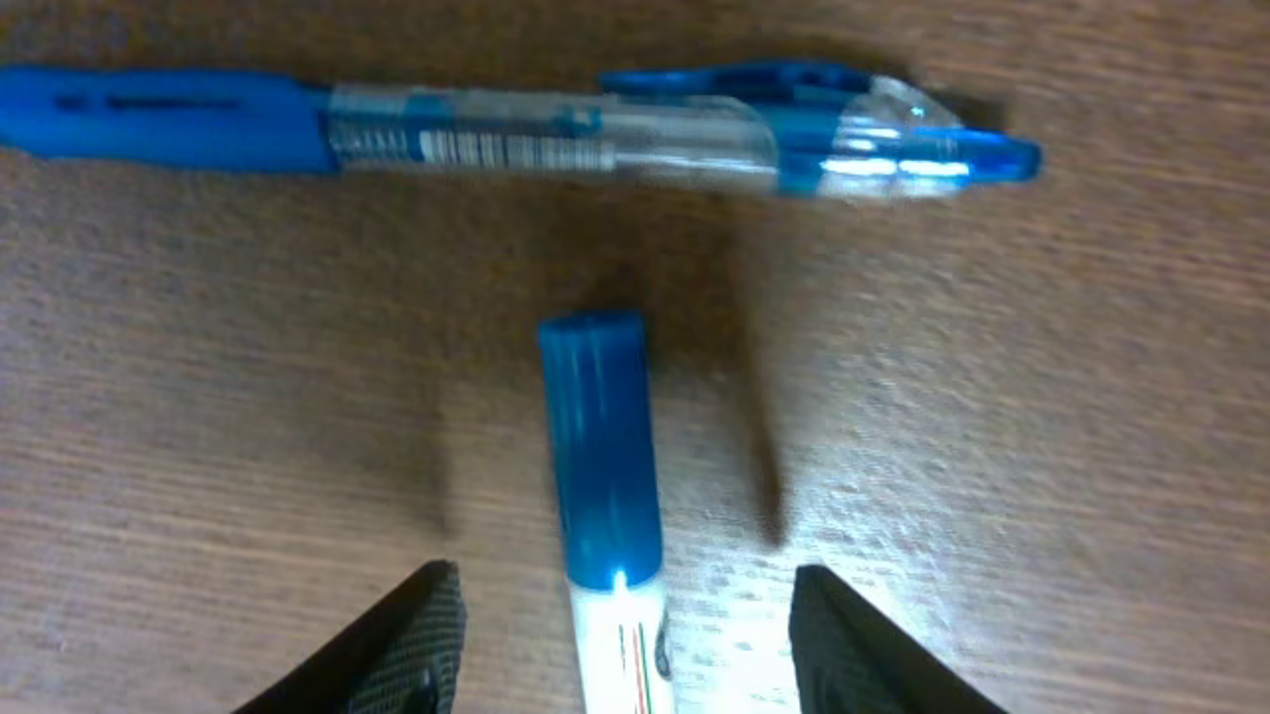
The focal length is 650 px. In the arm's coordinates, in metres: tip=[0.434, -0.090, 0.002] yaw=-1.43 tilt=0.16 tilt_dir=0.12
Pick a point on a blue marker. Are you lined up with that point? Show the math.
Blue marker: pixel (592, 340)
Where the gripper would land: (628, 591)
Offset right in the image ≈ -0.005 m
Offset up in the image ≈ 0.038 m
Image right, in the arm's axes = (cos(yaw), sin(yaw)) = (cos(-1.43), sin(-1.43)) = (0.140, -0.990)
Image up, in the arm's axes = (-sin(yaw), cos(yaw)) = (0.990, 0.140)
Move = offset right · image right + offset up · image up = -0.005 · (0.140, -0.990) + 0.038 · (0.990, 0.140) = (0.037, 0.010) m
New position = tip + move = (0.434, -0.090) + (0.037, 0.010) = (0.471, -0.080) m
Length of the move = √(0.037² + 0.010²) = 0.038 m
Lined up (within 0.02 m)? 0.038 ≥ 0.02, so no
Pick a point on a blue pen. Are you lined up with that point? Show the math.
Blue pen: pixel (761, 127)
Where the gripper would land: (628, 591)
Offset right in the image ≈ 0.016 m
Offset up in the image ≈ 0.064 m
Image right, in the arm's axes = (cos(yaw), sin(yaw)) = (cos(-1.43), sin(-1.43)) = (0.140, -0.990)
Image up, in the arm's axes = (-sin(yaw), cos(yaw)) = (0.990, 0.140)
Move = offset right · image right + offset up · image up = 0.016 · (0.140, -0.990) + 0.064 · (0.990, 0.140) = (0.066, -0.007) m
New position = tip + move = (0.434, -0.090) + (0.066, -0.007) = (0.500, -0.097) m
Length of the move = √(0.066² + (-0.007)²) = 0.066 m
Lined up (within 0.02 m)? 0.066 ≥ 0.02, so no
